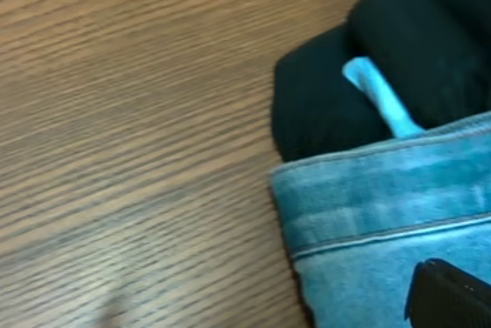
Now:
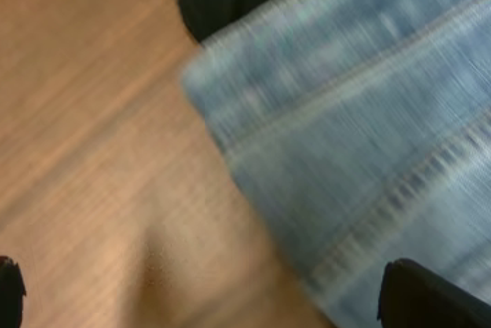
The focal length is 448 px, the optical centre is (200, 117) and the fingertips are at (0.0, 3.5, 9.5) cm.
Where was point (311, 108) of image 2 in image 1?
[395, 240]
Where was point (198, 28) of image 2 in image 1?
[286, 138]
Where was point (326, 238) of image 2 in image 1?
out of view
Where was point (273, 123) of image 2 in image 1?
[359, 242]
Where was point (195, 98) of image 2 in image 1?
[290, 195]
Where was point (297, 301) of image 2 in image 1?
out of view
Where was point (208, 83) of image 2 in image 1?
[309, 185]
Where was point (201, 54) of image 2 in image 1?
[308, 157]
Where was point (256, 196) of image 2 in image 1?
[328, 301]
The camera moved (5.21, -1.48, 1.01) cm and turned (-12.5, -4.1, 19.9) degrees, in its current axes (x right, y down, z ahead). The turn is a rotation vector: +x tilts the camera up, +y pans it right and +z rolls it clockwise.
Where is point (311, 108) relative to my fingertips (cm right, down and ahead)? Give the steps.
Same point in image 1: (395, 240)
Lens distortion: small
With the camera's turn undone = (395, 240) rotated by (12.5, 4.1, -19.9) degrees = (444, 64)
Shift in x = 444 - 311 = 133 px
Pixels from centre = 444 - 200 = 244 px
Depth = (focal length * move right - pixels from centre * move ahead) / shift = (448 * 5.21 - 244 * 1.01) / 133 = (2334.08 - 246.44) / 133 = 2087.64 / 133 = 15.7 cm
Right of the camera = (x - centre x) * depth / focal length = (311 - 200) * 15.7 / 448 = 3.9 cm
Down from the camera = (y - centre y) * depth / focal length = (108 - 117) * 15.7 / 448 = -0.3 cm
Offset = (right, down, depth) - fingertips = (3.9, -0.3, 15.7) - (0.0, 3.5, 9.5) = (3.9, -3.8, 6.2) cm
Would closing now pinch that exact spot? no
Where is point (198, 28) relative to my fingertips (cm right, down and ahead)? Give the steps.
Same point in image 1: (286, 138)
Lens distortion: small
With the camera's turn undone = (286, 138) rotated by (12.5, 4.1, -19.9) degrees = (306, 3)
Shift in x = 306 - 198 = 108 px
Pixels from centre = 306 - 200 = 106 px
Depth = (focal length * move right - pixels from centre * move ahead) / shift = (448 * 5.21 - 106 * 1.01) / 108 = (2334.08 - 107.06) / 108 = 2227.02 / 108 = 20.6 cm
Right of the camera = (x - centre x) * depth / focal length = (198 - 200) * 20.6 / 448 = -0.1 cm
Down from the camera = (y - centre y) * depth / focal length = (28 - 117) * 20.6 / 448 = -4.1 cm
Offset = (right, down, depth) - fingertips = (-0.1, -4.1, 20.6) - (0.0, 3.5, 9.5) = (-0.1, -7.6, 11.1) cm
Would closing now pinch that exact spot? no
